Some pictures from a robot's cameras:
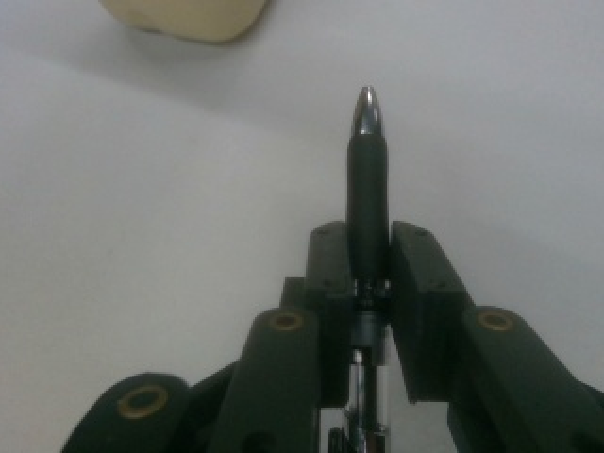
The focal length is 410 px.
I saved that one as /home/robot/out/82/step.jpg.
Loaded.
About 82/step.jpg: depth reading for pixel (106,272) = 17.5 cm
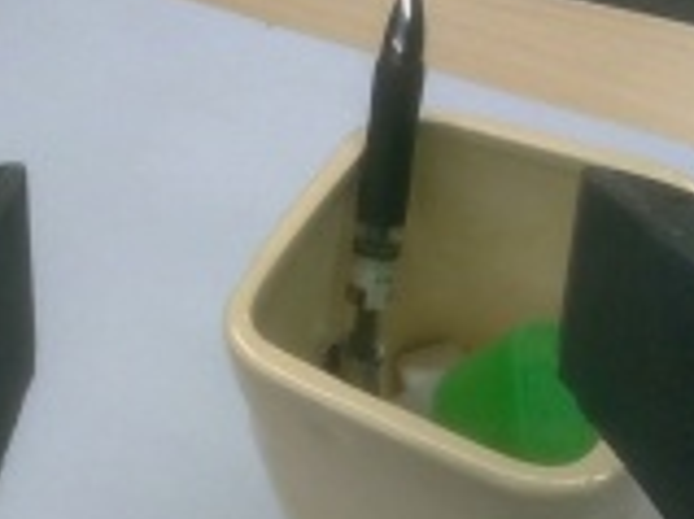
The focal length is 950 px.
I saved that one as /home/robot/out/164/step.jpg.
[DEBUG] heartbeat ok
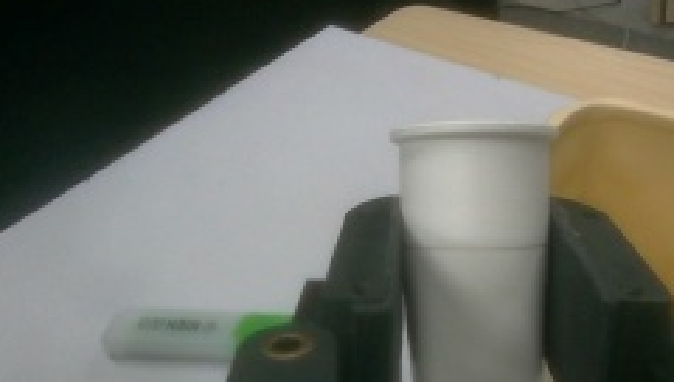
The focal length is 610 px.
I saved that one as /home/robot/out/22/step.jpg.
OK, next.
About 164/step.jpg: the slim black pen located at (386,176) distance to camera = 21.8 cm
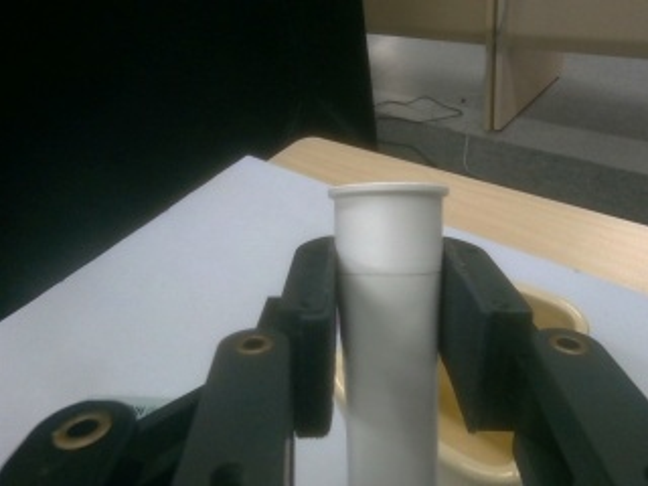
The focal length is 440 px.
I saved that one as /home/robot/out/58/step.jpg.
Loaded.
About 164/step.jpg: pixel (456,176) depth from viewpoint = 23.5 cm
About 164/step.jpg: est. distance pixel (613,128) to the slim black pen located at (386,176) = 19.0 cm
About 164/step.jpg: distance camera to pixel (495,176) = 23.0 cm
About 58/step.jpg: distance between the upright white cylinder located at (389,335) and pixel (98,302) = 39.6 cm
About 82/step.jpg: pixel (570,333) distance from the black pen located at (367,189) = 10.7 cm
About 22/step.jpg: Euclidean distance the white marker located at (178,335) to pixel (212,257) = 6.6 cm
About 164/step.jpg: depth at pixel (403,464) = 18.0 cm
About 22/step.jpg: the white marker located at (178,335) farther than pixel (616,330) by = 25.5 cm
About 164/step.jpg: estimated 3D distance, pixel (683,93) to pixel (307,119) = 15.9 cm
